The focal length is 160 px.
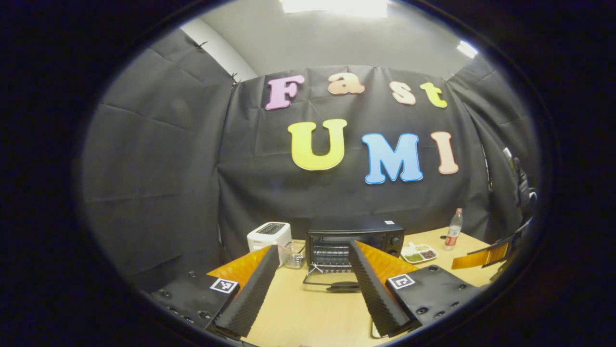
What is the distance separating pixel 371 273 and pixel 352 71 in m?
1.360

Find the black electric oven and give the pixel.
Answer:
(335, 251)

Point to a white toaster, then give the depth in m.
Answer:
(269,236), 0.548 m

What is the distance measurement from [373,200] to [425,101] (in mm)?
965

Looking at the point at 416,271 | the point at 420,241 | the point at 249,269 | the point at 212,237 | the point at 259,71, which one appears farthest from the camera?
the point at 259,71

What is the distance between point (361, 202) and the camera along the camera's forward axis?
2.668 feet

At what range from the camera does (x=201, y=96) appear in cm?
74.3

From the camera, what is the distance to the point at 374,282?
6.8 centimetres

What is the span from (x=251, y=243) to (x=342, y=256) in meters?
0.381

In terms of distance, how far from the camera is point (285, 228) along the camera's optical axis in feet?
2.095

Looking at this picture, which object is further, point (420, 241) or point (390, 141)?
point (390, 141)

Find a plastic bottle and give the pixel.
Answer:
(453, 229)

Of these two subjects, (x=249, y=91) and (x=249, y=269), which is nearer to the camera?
(x=249, y=269)

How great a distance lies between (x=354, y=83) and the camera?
0.896 metres

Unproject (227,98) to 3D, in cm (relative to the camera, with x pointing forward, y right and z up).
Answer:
(104.1, -70.1, 78.4)

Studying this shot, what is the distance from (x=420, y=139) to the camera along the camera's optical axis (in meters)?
0.780

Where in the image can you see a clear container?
(293, 255)

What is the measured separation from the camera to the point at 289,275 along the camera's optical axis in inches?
19.61

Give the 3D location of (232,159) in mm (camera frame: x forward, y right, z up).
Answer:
(942, -513, 135)

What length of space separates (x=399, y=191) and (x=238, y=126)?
1165 mm

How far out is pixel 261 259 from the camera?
0.109 metres
